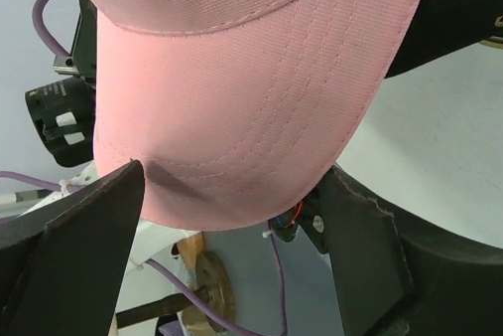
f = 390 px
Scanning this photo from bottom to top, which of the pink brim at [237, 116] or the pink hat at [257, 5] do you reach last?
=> The pink hat.
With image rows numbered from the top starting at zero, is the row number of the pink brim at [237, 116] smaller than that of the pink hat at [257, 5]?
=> No.
